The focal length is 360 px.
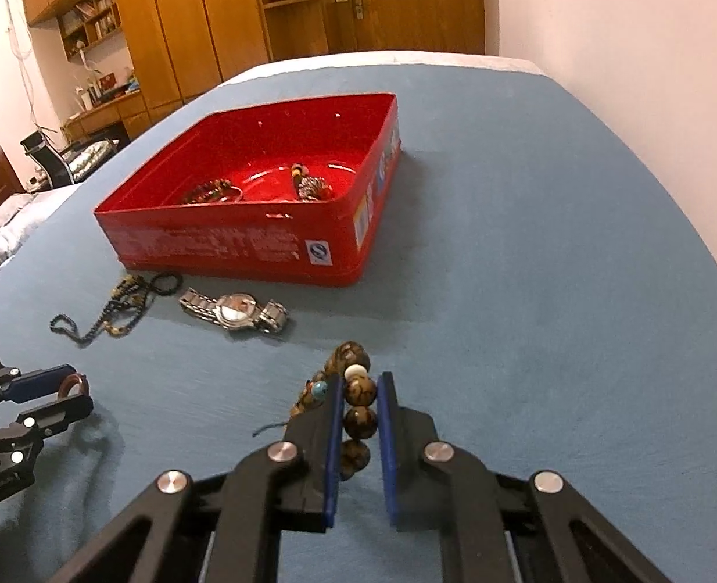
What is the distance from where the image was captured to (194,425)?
17.6 centimetres

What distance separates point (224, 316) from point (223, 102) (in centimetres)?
68.9

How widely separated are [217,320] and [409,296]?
0.417ft

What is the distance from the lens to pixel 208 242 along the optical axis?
0.777 ft

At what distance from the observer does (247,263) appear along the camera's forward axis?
0.243 m

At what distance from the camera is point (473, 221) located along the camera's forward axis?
0.276m

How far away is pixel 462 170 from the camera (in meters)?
0.336

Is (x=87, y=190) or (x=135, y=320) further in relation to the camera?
(x=87, y=190)

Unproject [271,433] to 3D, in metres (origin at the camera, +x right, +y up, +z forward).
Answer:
(-0.045, -0.074, 0.171)

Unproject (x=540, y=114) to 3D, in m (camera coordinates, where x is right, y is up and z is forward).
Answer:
(0.295, 0.289, 0.472)

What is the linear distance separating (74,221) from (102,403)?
37.6 centimetres

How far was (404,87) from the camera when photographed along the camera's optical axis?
0.592 m

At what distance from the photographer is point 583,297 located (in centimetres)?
20.9

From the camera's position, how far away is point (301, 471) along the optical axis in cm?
7.2

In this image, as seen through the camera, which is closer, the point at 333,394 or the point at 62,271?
the point at 333,394

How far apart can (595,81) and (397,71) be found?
0.461 meters

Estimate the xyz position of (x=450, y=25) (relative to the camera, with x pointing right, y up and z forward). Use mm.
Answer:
(634, 1849, 1895)

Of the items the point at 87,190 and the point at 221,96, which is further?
the point at 221,96

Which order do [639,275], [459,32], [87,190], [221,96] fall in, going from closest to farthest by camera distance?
1. [639,275]
2. [87,190]
3. [221,96]
4. [459,32]

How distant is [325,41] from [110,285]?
2293 mm

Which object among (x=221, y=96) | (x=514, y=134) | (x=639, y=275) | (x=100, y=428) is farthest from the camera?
(x=221, y=96)

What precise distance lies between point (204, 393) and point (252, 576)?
0.554 feet

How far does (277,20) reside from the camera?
169.0 cm
